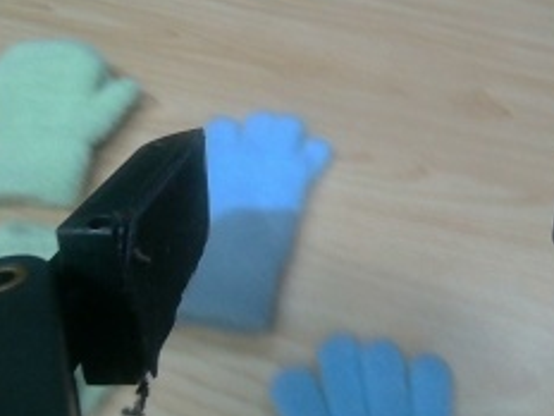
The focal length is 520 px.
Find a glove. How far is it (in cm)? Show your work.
Pixel: (383, 393)
Edges: (273, 381), (452, 381)
Apparent size = 452 - 273 = 179 px
Physical size ≈ 7.5 cm
Depth = focal length · physical size / apparent size = 520 · 7.5 / 179 = 21.8 cm
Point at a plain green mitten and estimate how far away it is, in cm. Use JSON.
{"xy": [56, 108], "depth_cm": 28.2}
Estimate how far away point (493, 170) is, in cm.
29.9
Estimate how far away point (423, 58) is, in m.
0.358
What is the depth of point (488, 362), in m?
0.230
